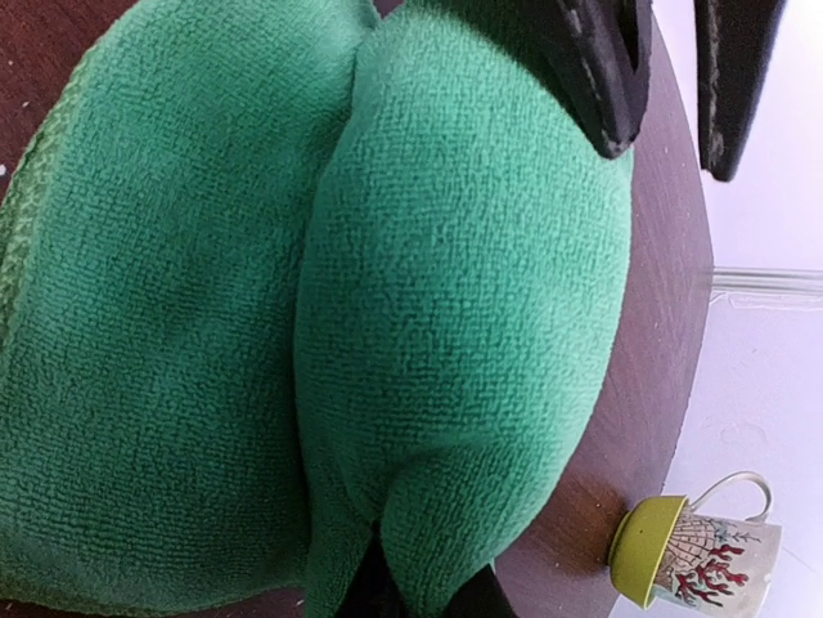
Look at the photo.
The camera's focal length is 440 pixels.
<question>Hey, is the green towel @ (287, 215) within 12 cm of your fingertips right now? Yes or no?</question>
<answer>Yes.</answer>
<question>Lateral offset, tool tip to the mug @ (710, 565)?</question>
<answer>Right 22.6 cm.</answer>
<question>Vertical offset of the mug @ (710, 565) w.r.t. gripper axis, tool frame.</question>
<answer>Down 19.6 cm.</answer>
